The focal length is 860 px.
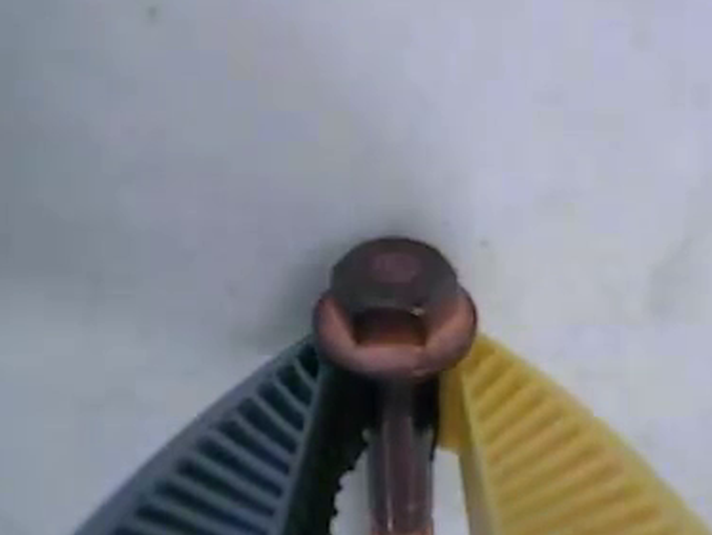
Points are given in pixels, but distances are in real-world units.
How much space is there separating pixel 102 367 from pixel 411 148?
0.058 meters

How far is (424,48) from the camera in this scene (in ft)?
0.342

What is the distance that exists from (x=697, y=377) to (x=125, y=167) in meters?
0.086

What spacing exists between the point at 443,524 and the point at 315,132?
0.216 ft

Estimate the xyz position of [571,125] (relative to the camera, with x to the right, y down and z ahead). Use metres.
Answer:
(0.028, -0.018, 0.107)

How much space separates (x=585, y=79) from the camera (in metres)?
0.104

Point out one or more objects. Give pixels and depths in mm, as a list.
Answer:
- copper bolt (397, 434): 116 mm

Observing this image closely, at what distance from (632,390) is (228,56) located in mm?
75

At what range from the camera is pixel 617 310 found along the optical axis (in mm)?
120

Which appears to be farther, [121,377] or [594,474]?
[121,377]

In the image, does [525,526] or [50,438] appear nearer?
[525,526]

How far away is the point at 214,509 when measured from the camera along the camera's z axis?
95mm

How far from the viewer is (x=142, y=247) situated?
122 mm

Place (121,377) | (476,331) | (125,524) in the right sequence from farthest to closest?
(121,377) → (476,331) → (125,524)

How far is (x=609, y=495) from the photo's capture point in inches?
3.75

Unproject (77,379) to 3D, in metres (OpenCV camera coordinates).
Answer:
(-0.041, 0.016, 0.134)

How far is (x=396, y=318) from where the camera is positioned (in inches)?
4.28

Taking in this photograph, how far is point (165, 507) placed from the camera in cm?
9.5
